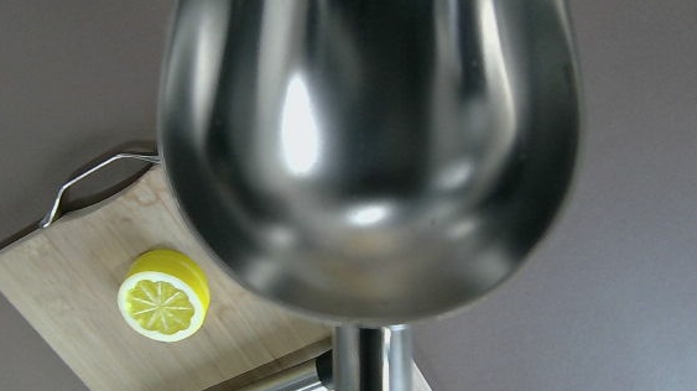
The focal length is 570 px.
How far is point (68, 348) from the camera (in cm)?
42.6
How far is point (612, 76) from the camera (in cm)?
33.0
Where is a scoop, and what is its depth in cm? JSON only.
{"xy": [370, 92], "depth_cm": 11.5}
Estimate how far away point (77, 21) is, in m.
0.342
